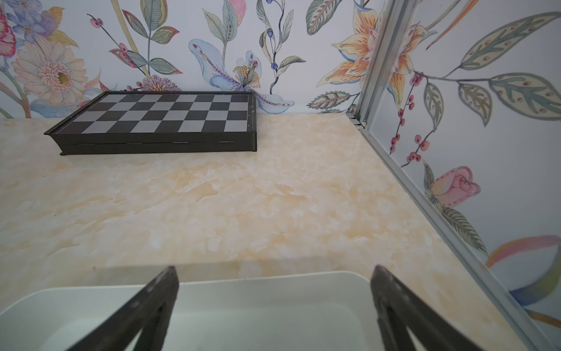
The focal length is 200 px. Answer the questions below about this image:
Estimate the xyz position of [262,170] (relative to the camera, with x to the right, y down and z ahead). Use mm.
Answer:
(-18, 3, 311)

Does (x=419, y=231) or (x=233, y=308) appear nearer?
(x=233, y=308)

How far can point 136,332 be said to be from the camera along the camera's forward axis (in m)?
0.067

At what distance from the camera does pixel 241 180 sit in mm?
293

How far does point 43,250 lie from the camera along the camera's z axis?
206mm

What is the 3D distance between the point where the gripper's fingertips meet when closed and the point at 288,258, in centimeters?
12.1

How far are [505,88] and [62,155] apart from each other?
0.635 m

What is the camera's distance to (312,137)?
1.258ft

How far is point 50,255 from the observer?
0.664ft

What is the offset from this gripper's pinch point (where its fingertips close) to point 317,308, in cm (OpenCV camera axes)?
(3.8, 6.4, 7.8)

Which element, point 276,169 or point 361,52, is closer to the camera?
point 276,169

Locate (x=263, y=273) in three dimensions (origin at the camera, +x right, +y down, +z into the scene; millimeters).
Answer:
(-11, 98, 197)

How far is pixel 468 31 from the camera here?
0.880ft

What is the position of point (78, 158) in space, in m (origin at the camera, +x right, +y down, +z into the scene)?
(-0.317, -0.014, 0.317)

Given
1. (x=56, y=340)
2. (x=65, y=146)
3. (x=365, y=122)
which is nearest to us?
(x=56, y=340)

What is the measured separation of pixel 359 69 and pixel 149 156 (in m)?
0.457

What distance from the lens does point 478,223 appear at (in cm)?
26.6

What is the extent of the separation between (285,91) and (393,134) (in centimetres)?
25.1

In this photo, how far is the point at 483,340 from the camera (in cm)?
16.3

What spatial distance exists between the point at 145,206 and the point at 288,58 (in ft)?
1.185

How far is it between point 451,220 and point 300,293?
287mm

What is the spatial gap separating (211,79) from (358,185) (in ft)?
1.152

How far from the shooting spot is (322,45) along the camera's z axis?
0.403 meters

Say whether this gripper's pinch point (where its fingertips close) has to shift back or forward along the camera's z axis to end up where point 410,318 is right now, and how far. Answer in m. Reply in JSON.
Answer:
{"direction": "back", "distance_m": 0.021}

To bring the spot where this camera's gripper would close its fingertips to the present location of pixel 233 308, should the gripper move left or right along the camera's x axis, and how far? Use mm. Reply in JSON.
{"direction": "left", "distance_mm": 36}

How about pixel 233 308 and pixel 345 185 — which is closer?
pixel 233 308

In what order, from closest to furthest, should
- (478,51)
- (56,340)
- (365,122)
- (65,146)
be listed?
(56,340), (478,51), (65,146), (365,122)
